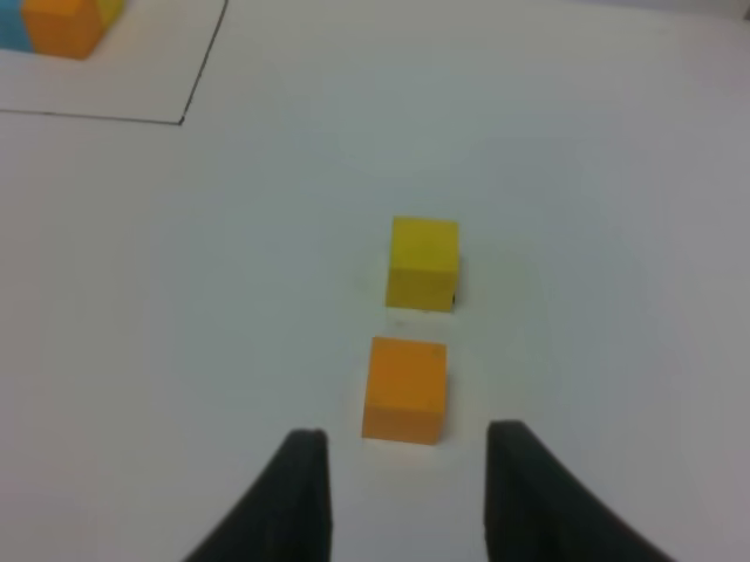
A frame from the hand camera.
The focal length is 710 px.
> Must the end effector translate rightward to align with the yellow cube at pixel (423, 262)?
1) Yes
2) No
1) Yes
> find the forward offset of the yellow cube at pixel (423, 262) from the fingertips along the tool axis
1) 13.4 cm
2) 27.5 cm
2) 27.5 cm
